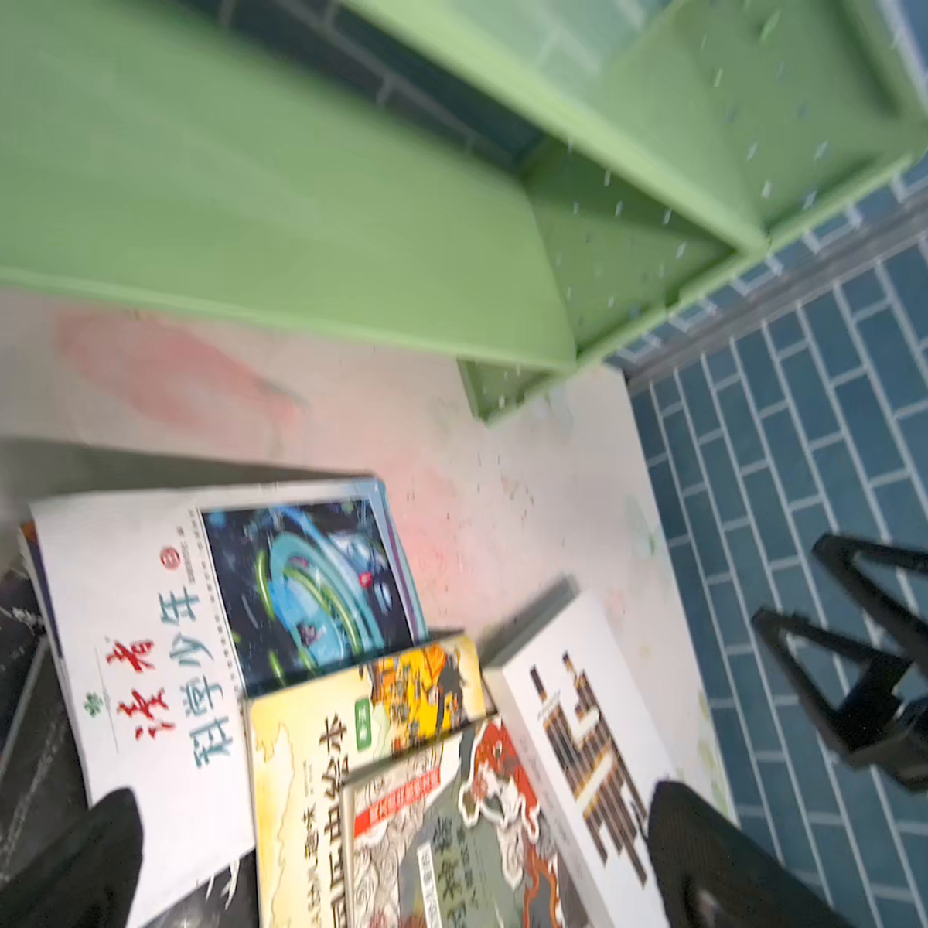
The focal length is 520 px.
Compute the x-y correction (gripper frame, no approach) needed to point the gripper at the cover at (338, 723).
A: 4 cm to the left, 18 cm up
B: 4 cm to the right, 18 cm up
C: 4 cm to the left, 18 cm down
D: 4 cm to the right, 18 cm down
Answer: C
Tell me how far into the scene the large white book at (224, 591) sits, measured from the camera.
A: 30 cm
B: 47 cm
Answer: A
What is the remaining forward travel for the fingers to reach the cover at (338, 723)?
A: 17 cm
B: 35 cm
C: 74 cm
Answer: A
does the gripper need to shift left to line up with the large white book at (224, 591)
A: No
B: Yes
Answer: B
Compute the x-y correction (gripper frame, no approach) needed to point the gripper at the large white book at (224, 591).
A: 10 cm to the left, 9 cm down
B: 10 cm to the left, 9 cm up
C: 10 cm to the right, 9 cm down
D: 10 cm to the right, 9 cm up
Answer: A
